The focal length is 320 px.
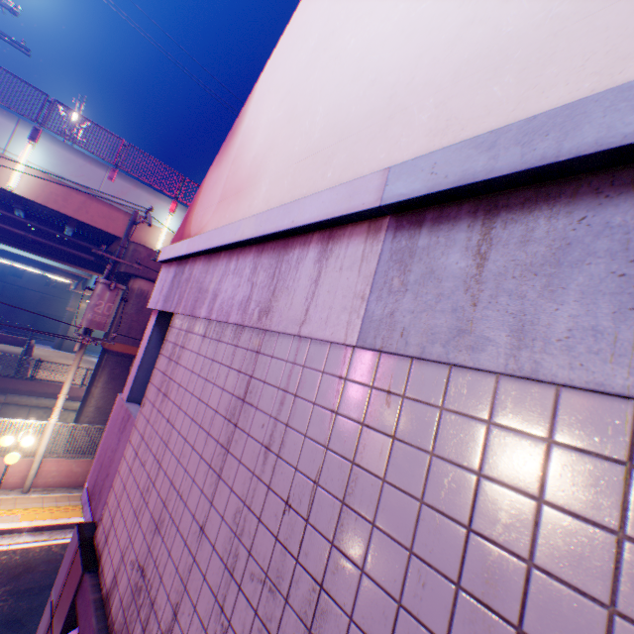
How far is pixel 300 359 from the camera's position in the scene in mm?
1530

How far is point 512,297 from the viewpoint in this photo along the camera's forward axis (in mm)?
907

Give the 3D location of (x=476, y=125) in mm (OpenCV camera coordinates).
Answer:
(608, -728, 1204)

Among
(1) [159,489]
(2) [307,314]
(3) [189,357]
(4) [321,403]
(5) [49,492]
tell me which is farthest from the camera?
(5) [49,492]

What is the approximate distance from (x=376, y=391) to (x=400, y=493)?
33 centimetres

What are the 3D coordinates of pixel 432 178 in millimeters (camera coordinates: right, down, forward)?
(422, -505, 1158)

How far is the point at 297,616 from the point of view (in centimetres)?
111

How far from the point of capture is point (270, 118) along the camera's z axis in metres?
2.87

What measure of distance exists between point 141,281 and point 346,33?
13484 millimetres

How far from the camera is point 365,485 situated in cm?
108

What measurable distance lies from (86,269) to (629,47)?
19.5m

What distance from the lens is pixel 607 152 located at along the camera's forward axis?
789 millimetres

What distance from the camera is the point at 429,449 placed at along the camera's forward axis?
962 mm

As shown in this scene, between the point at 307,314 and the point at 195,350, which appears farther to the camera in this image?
the point at 195,350

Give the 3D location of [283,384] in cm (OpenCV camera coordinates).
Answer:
(-16, 33, 156)

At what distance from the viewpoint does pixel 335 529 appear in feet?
3.64

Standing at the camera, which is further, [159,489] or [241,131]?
[241,131]

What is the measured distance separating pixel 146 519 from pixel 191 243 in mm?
2335

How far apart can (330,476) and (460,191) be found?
1127 mm

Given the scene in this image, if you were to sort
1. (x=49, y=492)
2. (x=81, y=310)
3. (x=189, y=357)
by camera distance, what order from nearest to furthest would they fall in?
1. (x=189, y=357)
2. (x=49, y=492)
3. (x=81, y=310)

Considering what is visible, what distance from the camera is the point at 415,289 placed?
3.79 feet

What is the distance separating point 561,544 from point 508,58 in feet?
5.13

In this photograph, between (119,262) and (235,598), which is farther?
(119,262)
